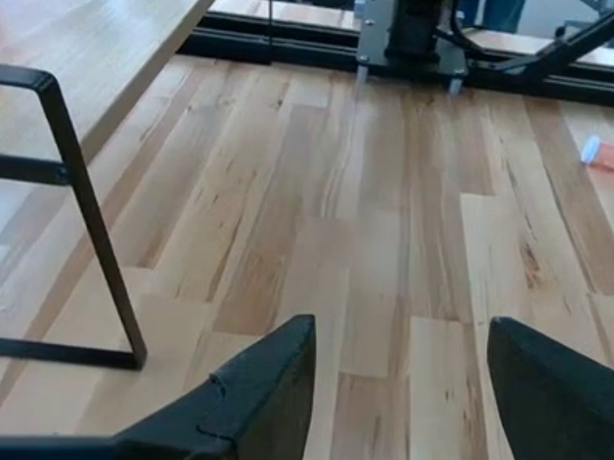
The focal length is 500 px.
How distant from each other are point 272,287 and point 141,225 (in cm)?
11.4

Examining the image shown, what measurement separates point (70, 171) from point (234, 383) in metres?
0.158

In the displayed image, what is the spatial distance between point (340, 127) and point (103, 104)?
29.6 centimetres

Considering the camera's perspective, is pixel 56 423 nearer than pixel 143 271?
Yes

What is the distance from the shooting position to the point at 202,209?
0.404m

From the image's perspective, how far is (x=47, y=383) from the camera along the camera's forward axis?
11.54 inches

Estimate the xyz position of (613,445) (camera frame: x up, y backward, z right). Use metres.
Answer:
(-0.028, -0.059, 0.039)

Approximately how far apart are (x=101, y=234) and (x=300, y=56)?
1.371 feet

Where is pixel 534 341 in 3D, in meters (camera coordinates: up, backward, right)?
(-0.020, -0.087, 0.042)

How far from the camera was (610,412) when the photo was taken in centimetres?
6.0

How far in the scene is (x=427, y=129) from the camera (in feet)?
1.653

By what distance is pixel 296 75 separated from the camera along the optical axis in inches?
22.65

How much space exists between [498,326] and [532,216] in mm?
349

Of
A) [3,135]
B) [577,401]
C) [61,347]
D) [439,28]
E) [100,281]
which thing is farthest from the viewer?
[439,28]

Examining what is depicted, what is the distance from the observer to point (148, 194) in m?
0.414

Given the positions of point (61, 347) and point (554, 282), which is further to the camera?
point (554, 282)

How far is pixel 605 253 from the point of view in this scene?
1.253ft

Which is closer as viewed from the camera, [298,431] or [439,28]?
[298,431]

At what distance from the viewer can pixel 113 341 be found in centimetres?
31.3

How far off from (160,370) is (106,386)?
29 millimetres

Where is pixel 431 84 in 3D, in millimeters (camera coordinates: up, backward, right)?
(167, -571, 144)

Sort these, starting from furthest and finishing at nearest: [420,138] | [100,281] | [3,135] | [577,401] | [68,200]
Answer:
[420,138]
[68,200]
[100,281]
[3,135]
[577,401]

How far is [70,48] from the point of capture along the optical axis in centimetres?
26.9
